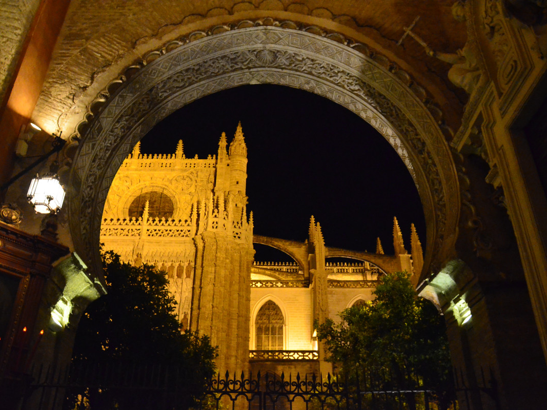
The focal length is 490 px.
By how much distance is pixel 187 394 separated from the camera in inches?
268

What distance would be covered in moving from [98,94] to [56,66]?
0.83m

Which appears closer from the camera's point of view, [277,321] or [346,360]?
[346,360]

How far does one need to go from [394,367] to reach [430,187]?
40.8ft

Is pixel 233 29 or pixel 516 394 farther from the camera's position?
pixel 233 29

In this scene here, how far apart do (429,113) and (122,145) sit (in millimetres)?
5367

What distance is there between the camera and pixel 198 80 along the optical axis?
9.41 metres

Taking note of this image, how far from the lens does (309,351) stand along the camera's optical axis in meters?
33.9

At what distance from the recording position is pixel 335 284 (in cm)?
3915

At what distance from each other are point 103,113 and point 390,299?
1658cm

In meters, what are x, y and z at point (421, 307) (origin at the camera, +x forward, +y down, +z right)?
(20.32, 4.29, 6.19)

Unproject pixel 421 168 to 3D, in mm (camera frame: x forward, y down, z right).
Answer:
(8254, -622, 2504)

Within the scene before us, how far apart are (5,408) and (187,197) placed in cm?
3063

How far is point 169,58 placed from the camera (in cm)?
879

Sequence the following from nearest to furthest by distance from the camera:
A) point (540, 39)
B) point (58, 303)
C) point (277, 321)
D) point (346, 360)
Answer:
point (540, 39) < point (58, 303) < point (346, 360) < point (277, 321)

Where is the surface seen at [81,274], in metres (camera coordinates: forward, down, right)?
(7.35, 1.06, -2.90)

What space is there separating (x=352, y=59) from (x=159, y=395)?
8.48 meters

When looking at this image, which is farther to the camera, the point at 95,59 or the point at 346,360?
the point at 346,360

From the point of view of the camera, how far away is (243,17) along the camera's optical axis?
8946 millimetres

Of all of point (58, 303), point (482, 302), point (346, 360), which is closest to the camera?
point (482, 302)

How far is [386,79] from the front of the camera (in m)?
8.50

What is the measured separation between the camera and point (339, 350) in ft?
74.9

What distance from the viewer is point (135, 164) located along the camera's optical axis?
3755 centimetres
